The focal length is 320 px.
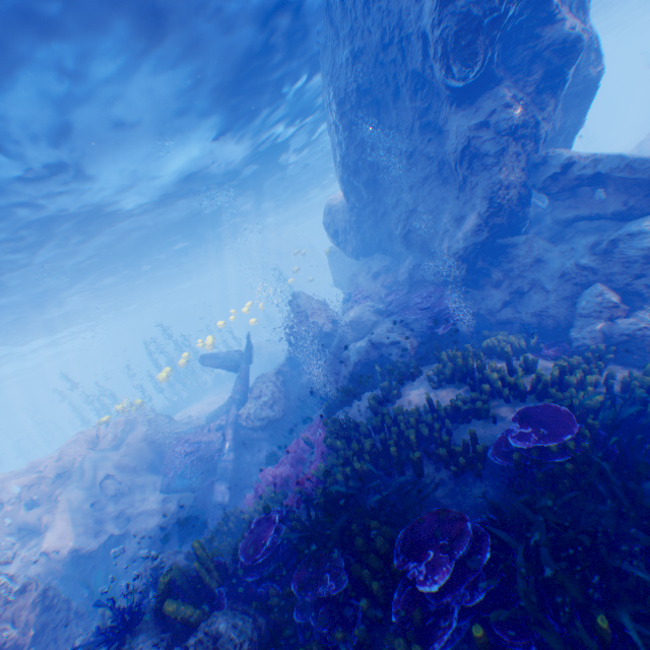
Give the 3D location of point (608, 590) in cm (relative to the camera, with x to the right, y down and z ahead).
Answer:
(311, 291, 356)

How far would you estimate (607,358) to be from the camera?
7.36m

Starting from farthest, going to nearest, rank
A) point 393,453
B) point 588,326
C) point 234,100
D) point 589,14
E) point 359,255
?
point 589,14, point 359,255, point 234,100, point 588,326, point 393,453

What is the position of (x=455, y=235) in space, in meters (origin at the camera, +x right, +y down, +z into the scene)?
(4.22, -2.91, 10.52)

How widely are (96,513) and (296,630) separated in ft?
35.1

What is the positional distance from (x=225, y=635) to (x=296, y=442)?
7.01 meters

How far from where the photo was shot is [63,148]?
1006 cm

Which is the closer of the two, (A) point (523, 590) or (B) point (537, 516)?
(A) point (523, 590)

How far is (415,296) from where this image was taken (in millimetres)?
11344

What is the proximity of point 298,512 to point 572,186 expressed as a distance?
10.9 m

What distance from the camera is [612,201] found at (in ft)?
27.4

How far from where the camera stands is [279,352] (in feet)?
99.3

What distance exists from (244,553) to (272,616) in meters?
1.15

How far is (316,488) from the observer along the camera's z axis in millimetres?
6539

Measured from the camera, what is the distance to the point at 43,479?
13359 millimetres

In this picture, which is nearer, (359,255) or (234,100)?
(234,100)

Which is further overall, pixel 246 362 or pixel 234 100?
pixel 246 362

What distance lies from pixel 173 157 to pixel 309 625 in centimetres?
1602

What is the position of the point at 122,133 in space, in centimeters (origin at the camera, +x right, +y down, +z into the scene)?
(-674, -637, 1081)

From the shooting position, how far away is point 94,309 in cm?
3428

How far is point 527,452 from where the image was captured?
524cm

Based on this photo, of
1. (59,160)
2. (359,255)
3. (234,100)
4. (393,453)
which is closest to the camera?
(393,453)

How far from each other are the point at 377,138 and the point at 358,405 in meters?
9.64
